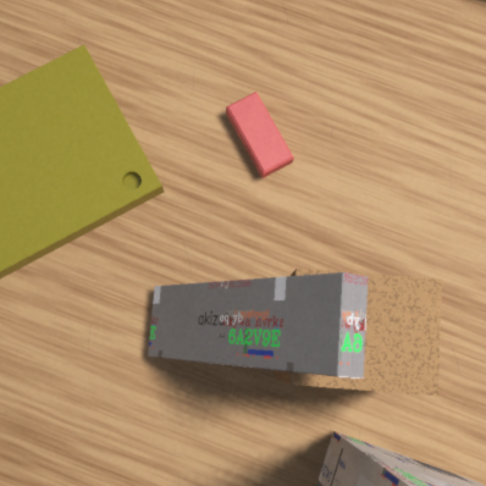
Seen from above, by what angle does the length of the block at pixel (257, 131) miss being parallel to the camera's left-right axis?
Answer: 62 degrees
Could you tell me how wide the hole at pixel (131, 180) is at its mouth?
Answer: 12 mm
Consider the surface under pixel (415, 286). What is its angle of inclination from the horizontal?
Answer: 0 degrees
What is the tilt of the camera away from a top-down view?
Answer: 10 degrees
